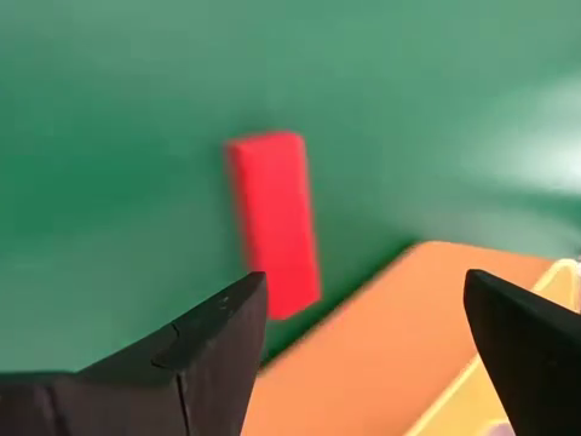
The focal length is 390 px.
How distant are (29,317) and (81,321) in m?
0.014

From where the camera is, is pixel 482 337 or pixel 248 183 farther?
pixel 248 183

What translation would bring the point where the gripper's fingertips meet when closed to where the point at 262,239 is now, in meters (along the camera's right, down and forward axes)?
(-0.032, -0.012, 0.051)

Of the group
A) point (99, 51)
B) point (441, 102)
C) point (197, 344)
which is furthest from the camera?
point (441, 102)

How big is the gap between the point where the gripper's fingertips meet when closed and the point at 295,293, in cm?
7.1

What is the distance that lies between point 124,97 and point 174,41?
0.93 inches

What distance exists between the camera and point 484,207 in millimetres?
257

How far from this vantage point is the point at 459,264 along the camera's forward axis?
0.200 m

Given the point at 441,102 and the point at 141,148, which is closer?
the point at 141,148

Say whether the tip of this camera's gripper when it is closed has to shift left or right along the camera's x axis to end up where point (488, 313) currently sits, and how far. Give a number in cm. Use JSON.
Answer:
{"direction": "right", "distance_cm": 2.5}

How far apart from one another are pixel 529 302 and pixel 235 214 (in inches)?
4.22

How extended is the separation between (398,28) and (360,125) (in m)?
0.046

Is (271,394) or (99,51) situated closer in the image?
(99,51)

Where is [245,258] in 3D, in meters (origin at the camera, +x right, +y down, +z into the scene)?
(-0.018, 0.017, 0.163)

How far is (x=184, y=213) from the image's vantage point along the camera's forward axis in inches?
5.66

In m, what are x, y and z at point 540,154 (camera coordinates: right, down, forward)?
(0.191, -0.049, 0.281)

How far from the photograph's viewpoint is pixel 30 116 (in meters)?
0.112

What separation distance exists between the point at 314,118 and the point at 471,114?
4.45 inches

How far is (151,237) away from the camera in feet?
0.458

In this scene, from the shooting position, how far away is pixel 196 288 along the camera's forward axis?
6.09 inches

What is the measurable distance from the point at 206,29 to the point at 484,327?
121mm

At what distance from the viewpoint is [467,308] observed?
98 millimetres

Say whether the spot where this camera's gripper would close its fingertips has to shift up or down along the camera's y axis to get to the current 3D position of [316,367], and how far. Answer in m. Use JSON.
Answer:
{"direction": "down", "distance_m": 0.049}

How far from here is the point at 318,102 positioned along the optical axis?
160mm

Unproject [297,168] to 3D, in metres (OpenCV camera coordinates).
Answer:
(0.003, -0.019, 0.155)

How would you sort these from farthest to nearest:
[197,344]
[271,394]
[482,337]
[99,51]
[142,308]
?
[271,394] > [142,308] > [99,51] > [482,337] > [197,344]

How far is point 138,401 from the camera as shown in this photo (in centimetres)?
5.0
